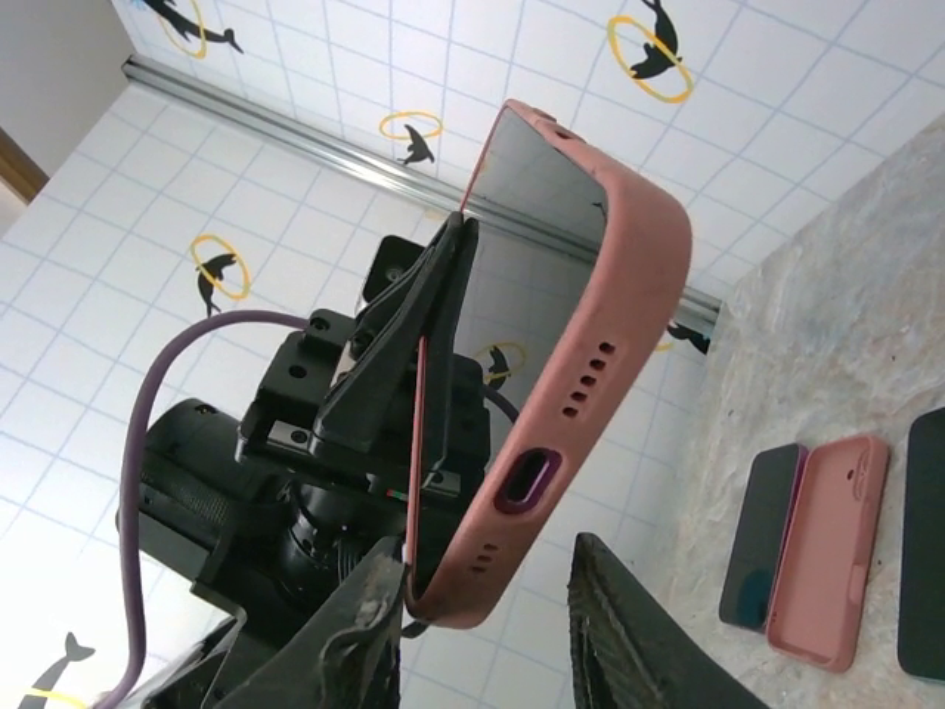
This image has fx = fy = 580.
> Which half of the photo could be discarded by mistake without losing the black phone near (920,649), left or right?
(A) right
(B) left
(B) left
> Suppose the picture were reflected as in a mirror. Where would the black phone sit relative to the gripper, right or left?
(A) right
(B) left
(B) left
